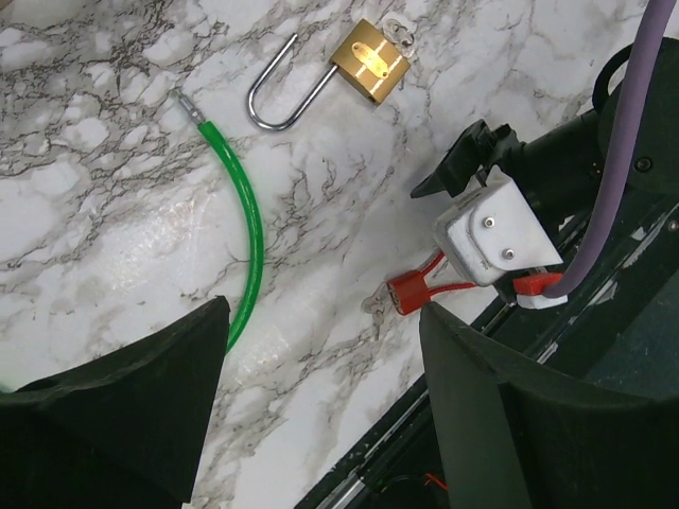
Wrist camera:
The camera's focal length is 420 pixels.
Looking at the image, how far left or right of the fingertips is the brass padlock @ 371,63 (inches)?

right 1.2 inches

What forward distance along the approach axis separates the fingertips from the brass padlock @ 371,63 (inches)?

10.6 inches

